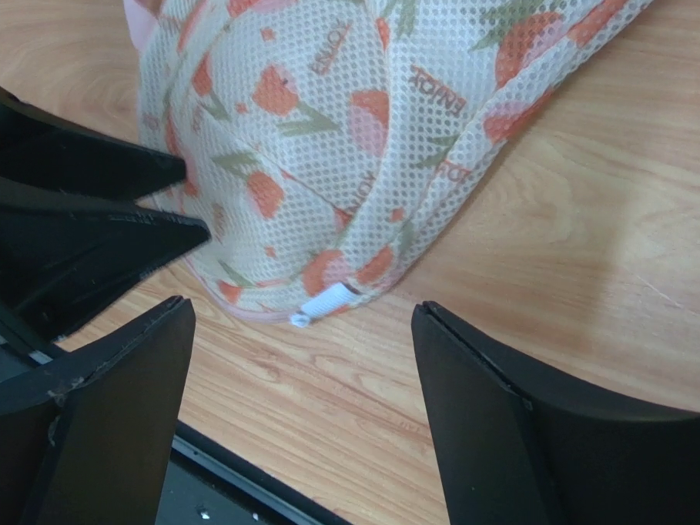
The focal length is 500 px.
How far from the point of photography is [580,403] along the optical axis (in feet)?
0.25

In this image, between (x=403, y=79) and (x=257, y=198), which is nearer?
(x=403, y=79)

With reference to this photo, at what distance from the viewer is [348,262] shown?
0.712ft

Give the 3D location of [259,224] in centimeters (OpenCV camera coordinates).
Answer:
(-4.3, -1.8, 23.0)

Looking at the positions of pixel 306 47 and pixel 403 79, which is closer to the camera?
pixel 403 79

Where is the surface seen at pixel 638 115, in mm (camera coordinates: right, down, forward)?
(100, -51, 181)

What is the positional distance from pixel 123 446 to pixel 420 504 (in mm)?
175

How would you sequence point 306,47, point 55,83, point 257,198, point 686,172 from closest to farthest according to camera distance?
point 686,172, point 306,47, point 257,198, point 55,83

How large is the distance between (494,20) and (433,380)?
0.13m

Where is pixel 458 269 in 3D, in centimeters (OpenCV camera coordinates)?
(4.5, 0.3, 21.3)

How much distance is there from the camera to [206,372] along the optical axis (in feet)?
0.91

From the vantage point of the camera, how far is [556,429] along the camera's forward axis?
0.222 feet

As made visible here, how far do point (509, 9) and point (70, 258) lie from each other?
183 mm

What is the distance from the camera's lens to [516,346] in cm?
20.7

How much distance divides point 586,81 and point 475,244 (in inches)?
2.80

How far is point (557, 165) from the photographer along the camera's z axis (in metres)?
0.19

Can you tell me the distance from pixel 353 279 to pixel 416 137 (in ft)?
0.22

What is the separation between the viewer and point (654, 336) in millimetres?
187

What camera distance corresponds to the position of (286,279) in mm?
236

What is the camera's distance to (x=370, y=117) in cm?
20.3

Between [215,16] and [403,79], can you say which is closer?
[403,79]

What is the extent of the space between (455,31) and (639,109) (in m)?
0.07

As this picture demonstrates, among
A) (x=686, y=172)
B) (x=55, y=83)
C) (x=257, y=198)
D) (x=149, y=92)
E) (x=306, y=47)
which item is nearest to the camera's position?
(x=686, y=172)
